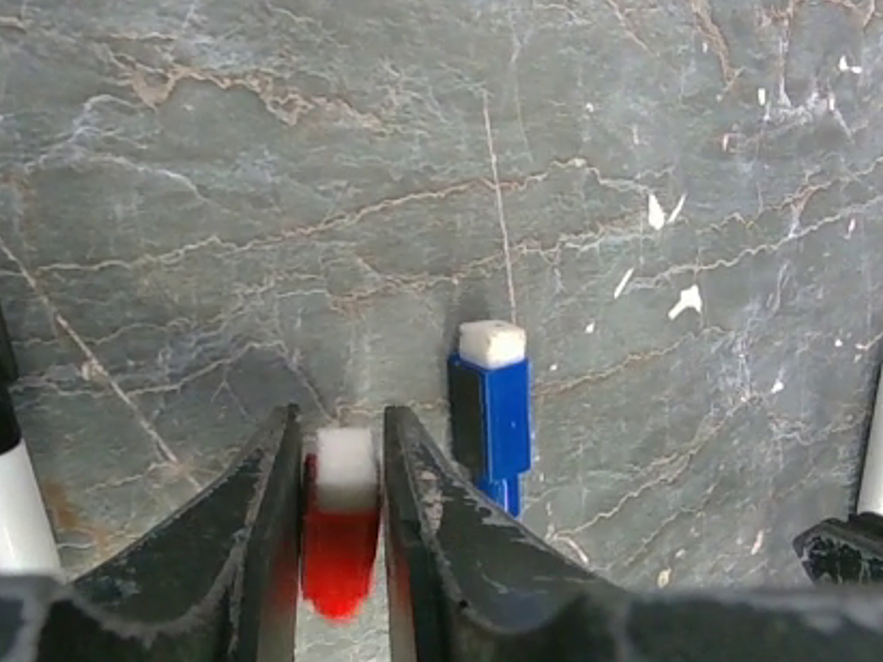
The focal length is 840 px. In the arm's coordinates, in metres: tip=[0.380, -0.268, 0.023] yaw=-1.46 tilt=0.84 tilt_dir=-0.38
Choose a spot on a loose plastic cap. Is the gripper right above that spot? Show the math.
Loose plastic cap: at (493, 415)
Spot straight below the gripper: (317, 412)
Error right in the picture ≈ 0.032 m
Error up in the picture ≈ -0.003 m
Picture right, in the arm's axes = (cos(yaw), sin(yaw)) = (cos(-1.46), sin(-1.46)) = (0.111, -0.994)
Picture up, in the arm's axes = (-sin(yaw), cos(yaw)) = (0.994, 0.111)
Move = error right · picture right + error up · picture up = 0.032 · (0.111, -0.994) + (-0.003) · (0.994, 0.111) = (0.001, -0.032) m
New position = tip + move = (0.380, -0.268) + (0.001, -0.032) = (0.381, -0.300) m
Distance to move = √(0.001² + (-0.032)²) = 0.032 m
Lined up (within 0.02 m)? 0.032 ≥ 0.02, so no
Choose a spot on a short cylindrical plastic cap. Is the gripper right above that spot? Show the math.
Short cylindrical plastic cap: at (342, 555)
Spot straight below the gripper: (317, 412)
Error right in the picture ≈ -0.009 m (as if seen from straight overhead; perspective puts the point's pixel right of the landing spot)
Error up in the picture ≈ -0.016 m
Picture right, in the arm's axes = (cos(yaw), sin(yaw)) = (cos(-1.46), sin(-1.46)) = (0.111, -0.994)
Picture up, in the arm's axes = (-sin(yaw), cos(yaw)) = (0.994, 0.111)
Move = error right · picture right + error up · picture up = -0.009 · (0.111, -0.994) + (-0.016) · (0.994, 0.111) = (-0.017, 0.007) m
New position = tip + move = (0.380, -0.268) + (-0.017, 0.007) = (0.363, -0.261) m
Distance to move = √((-0.017)² + 0.007²) = 0.018 m
Lined up (within 0.02 m)? 0.018 < 0.02, so yes
